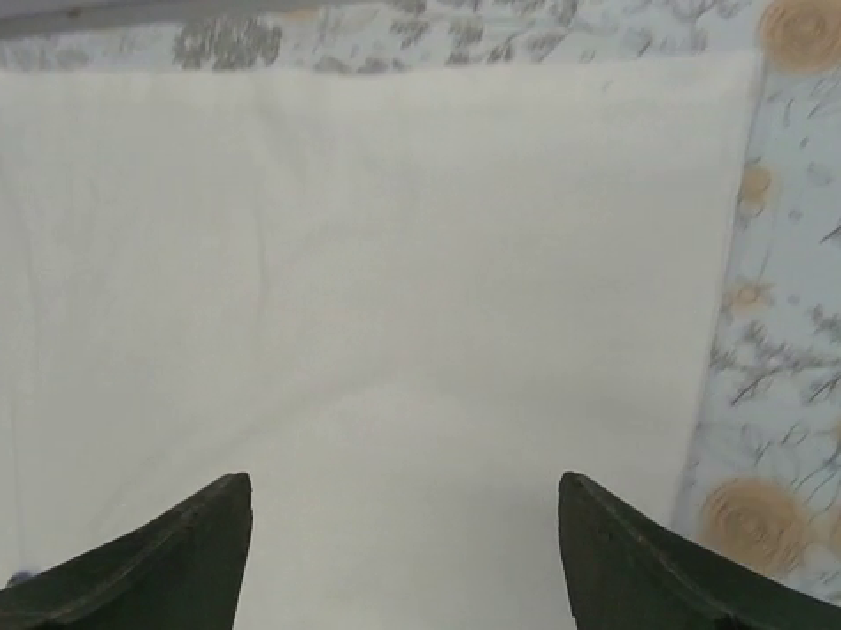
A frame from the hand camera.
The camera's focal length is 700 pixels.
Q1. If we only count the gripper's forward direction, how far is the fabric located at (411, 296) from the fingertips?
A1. Approx. 17.6 centimeters.

